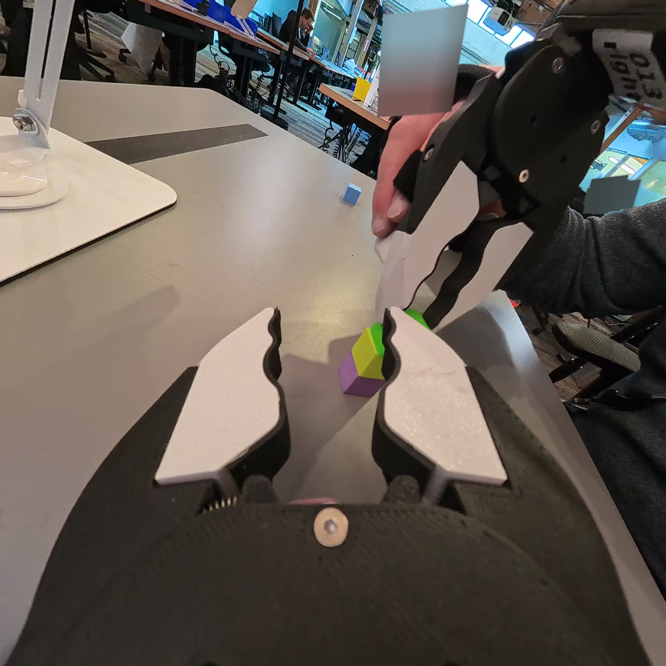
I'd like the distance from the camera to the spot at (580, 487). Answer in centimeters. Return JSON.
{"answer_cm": 25}
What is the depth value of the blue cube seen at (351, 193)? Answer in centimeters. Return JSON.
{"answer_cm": 51}
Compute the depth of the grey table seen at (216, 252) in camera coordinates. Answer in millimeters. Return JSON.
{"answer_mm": 265}
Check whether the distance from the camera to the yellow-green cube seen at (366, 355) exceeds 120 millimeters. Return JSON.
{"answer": true}
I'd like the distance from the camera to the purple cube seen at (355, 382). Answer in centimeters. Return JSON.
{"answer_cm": 20}
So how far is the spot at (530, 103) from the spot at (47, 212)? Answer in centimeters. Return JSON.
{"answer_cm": 32}
